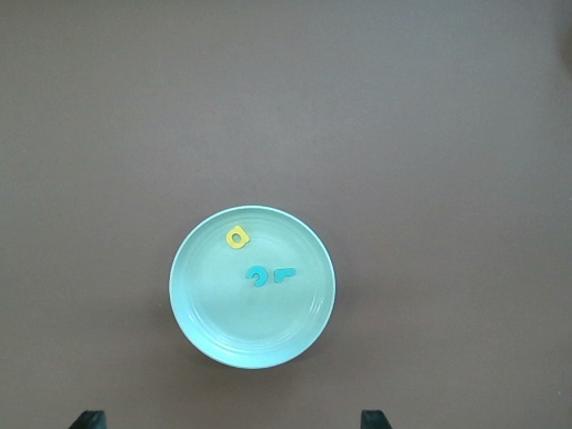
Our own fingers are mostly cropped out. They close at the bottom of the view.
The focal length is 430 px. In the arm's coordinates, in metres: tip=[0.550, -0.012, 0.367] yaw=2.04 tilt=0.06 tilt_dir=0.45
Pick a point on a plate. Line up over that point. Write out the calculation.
Plate: pixel (252, 275)
Where the gripper would land: (254, 264)
Offset right in the picture ~ -0.002 m
Offset up in the picture ~ -0.013 m
Picture right, in the arm's axes = (cos(yaw), sin(yaw)) = (cos(2.04), sin(2.04)) = (-0.452, 0.892)
Picture up, in the arm's axes = (-sin(yaw), cos(yaw)) = (-0.892, -0.452)
Move = offset right * picture right + offset up * picture up = -0.002 * (-0.452, 0.892) + (-0.013) * (-0.892, -0.452) = (0.013, 0.004) m
Target = tip + move = (0.550, -0.012) + (0.013, 0.004) = (0.563, -0.008) m
Length of the move = sqrt(0.013**2 + 0.004**2) = 0.014 m
Lined up before moving (within 0.02 m)? 0.014 < 0.02, so yes
